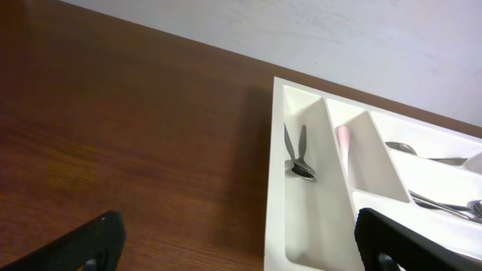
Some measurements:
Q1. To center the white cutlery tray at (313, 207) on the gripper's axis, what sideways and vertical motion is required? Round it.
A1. 9 centimetres right, then 14 centimetres down.

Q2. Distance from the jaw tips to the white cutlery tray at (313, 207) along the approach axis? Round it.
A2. 16 centimetres.

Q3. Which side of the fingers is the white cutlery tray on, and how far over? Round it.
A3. 9 centimetres right.

